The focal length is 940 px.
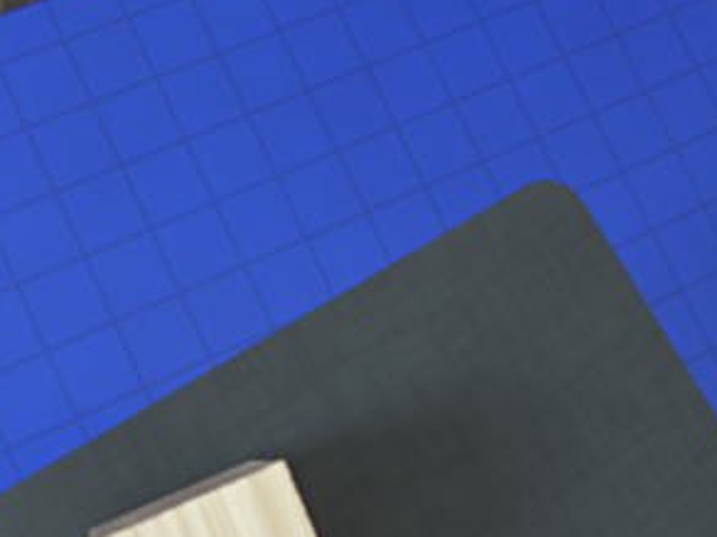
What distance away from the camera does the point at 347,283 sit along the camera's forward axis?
0.908ft

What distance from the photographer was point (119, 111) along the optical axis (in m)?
0.268

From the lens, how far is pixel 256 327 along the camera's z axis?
266 millimetres

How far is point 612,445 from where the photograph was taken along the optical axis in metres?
0.290

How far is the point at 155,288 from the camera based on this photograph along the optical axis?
26.0 cm

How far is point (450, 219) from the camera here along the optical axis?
0.290 meters

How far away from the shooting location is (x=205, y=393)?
25.8 cm

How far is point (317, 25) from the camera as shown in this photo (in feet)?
0.955
